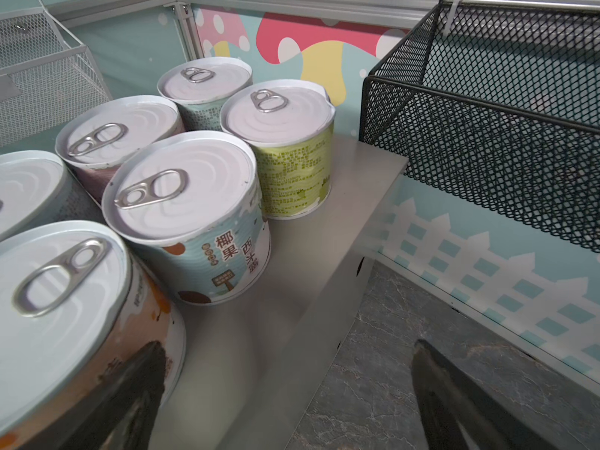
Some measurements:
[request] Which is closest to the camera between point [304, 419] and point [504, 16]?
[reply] point [504, 16]
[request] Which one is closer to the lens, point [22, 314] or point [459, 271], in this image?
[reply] point [22, 314]
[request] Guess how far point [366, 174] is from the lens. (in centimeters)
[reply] 21.2
